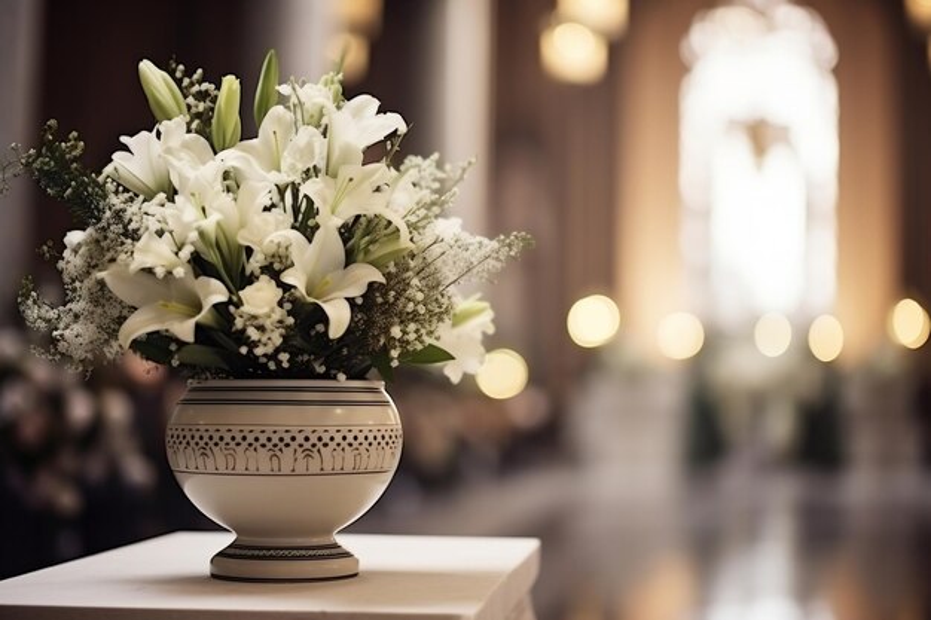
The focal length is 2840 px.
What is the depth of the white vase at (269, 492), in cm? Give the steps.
Edges: (166, 449), (402, 449)
Real span ≈ 20.0 cm
Span in pixels = 402 - 166 = 236 px
Depth = focal length · real span / span in pixels = 2840 · 20.0 / 236 = 240.7 cm
